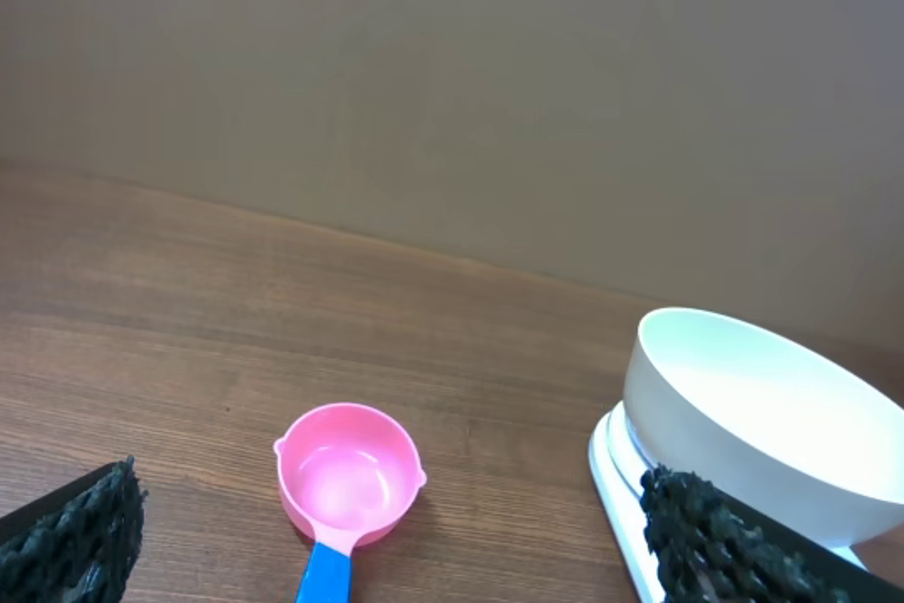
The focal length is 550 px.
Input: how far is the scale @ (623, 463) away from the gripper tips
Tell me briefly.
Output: The gap from the gripper tips to the scale @ (623, 463) is around 284 millimeters.
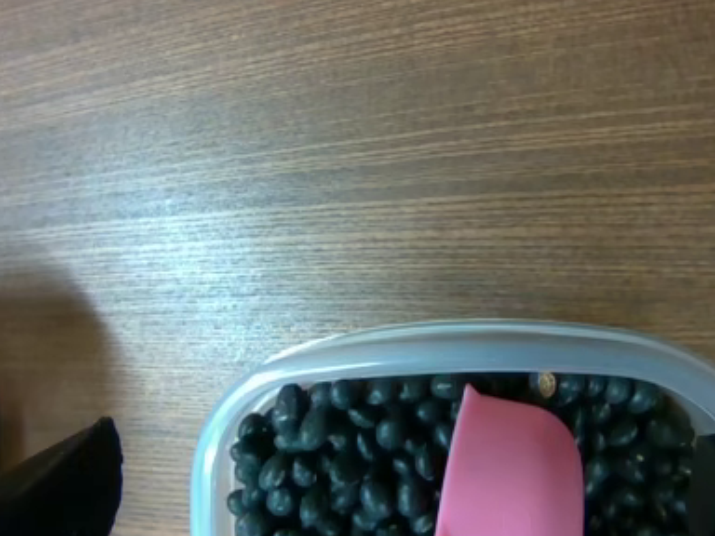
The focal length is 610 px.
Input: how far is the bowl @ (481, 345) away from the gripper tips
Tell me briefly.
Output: The gap from the gripper tips to the bowl @ (481, 345) is around 64 millimeters.
